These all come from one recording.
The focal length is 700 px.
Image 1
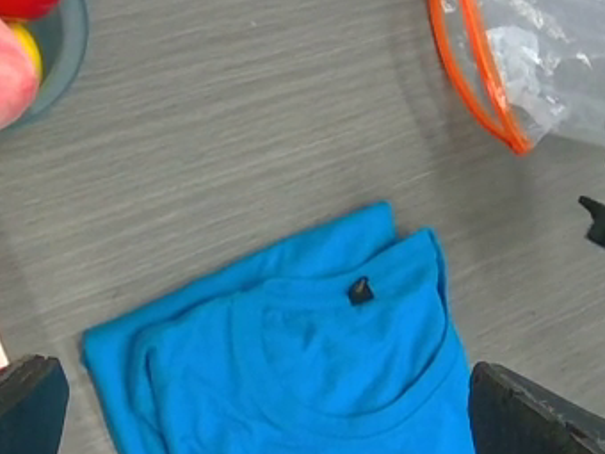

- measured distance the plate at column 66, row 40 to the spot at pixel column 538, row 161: 40 cm
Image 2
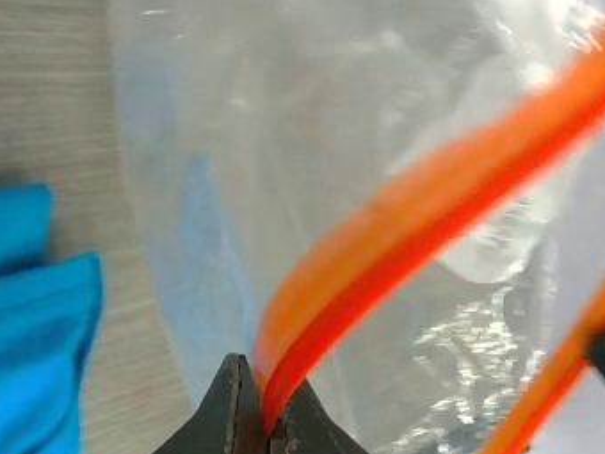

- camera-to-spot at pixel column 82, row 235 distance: 34 cm
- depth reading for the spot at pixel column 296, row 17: 42 cm
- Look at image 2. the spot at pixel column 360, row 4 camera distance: 45 cm
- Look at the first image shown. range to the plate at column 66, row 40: 41 cm
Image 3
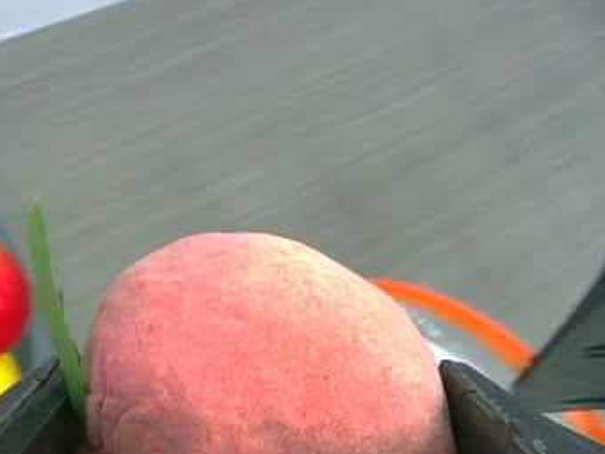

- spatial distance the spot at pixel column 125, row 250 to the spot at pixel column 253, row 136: 16 cm
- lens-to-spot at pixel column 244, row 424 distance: 10 cm
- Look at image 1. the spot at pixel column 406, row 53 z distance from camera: 59 cm
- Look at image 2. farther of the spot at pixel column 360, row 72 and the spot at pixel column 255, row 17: the spot at pixel column 360, row 72
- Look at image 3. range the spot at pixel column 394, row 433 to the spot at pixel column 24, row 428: 6 cm
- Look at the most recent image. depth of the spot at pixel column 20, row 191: 56 cm
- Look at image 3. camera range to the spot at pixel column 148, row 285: 12 cm
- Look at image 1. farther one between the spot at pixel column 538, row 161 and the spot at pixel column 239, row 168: the spot at pixel column 538, row 161
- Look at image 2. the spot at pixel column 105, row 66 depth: 33 cm
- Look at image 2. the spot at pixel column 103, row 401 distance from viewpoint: 36 cm
